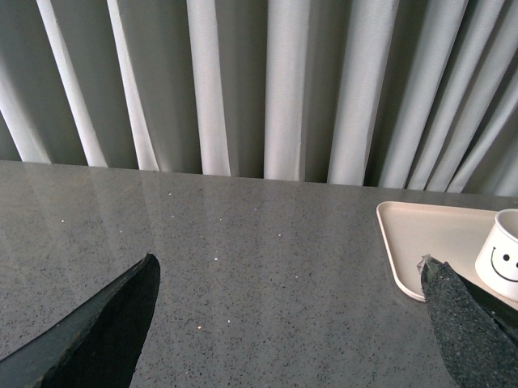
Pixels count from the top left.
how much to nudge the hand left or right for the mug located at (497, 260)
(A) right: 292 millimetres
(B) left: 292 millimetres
A
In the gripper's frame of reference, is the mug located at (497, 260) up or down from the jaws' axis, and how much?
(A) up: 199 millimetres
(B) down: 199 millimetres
B
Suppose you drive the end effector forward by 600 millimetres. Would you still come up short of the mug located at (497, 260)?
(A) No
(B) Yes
A
